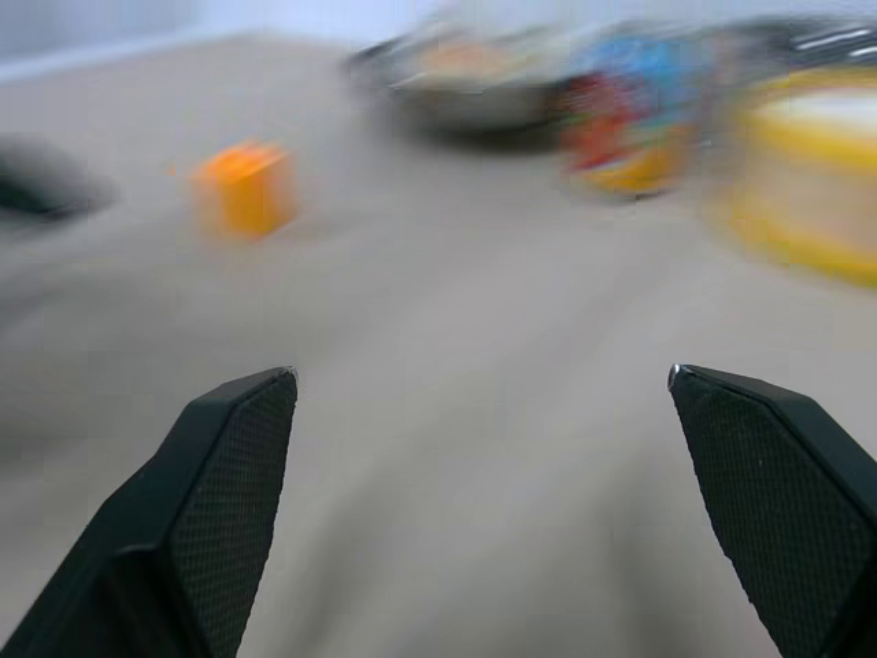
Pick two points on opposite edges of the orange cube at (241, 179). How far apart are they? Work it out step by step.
Physical span ≈ 5.1 cm
Edge pixels: (237, 144), (249, 239)
Span in the image = √((249 - 237)² + (239 - 144)²) = 96 px
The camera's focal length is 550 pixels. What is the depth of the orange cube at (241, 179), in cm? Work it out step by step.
Distance from the camera = focal length × physical span / span in the image = 550 × 5.1 / 96 = 29.2 cm
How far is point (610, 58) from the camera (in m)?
0.294
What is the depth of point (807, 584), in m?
0.065
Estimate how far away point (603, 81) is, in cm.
29.8
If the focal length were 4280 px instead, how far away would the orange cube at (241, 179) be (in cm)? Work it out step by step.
Distance from the camera = focal length × physical span / span in the image = 4280 × 5.1 / 96 = 227.4 cm
